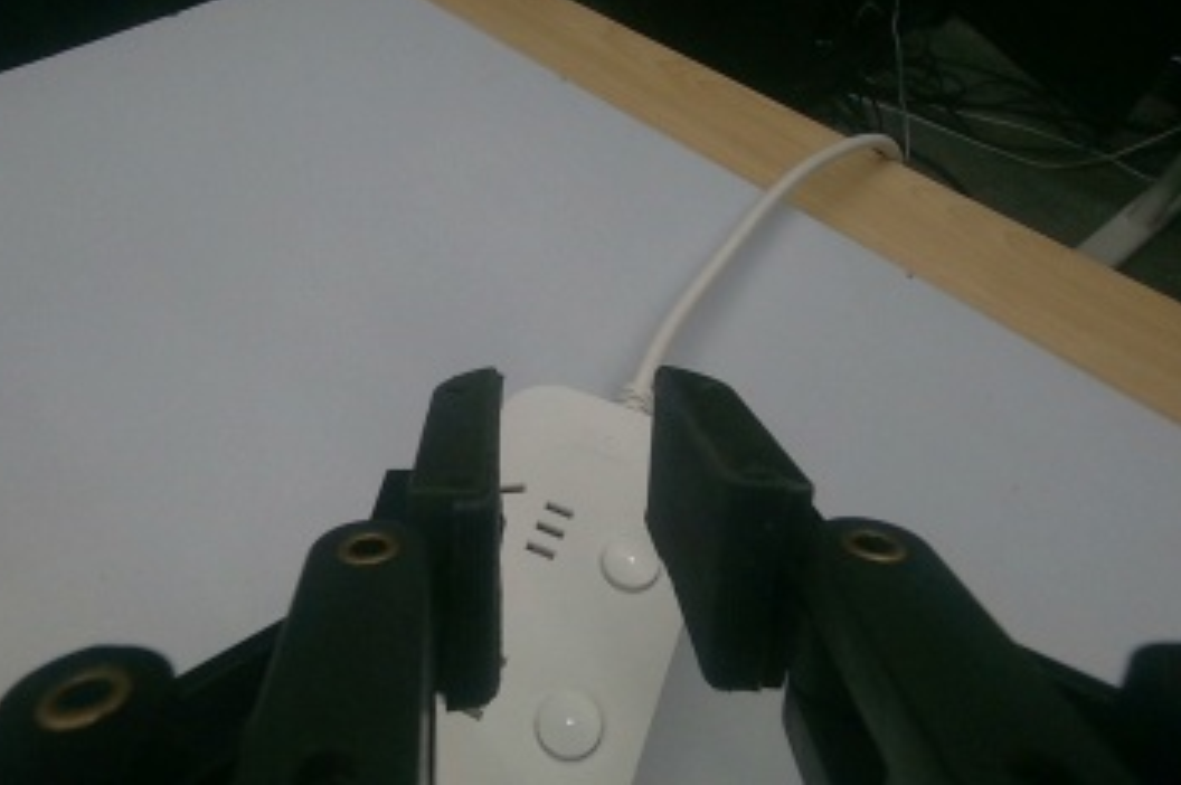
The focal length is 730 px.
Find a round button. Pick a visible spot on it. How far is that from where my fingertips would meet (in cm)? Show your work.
Where the fingertips would meet: at (556, 424), depth ≈ 11.2 cm
Round button: at (565, 719), depth ≈ 16.0 cm
Ahead = object depth − fingertip depth = 16.0 − 11.2 = 4.8 cm
Right of the fingertips ≈ 0.6 cm
Down from the fingertips ≈ 6.8 cm
Straight-line distance = √(ahead² + right² + down²) = √(4.8² + 0.6² + 6.8²) = 8.3 cm
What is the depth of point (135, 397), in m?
0.25
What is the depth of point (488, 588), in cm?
7.5
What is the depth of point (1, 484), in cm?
23.0
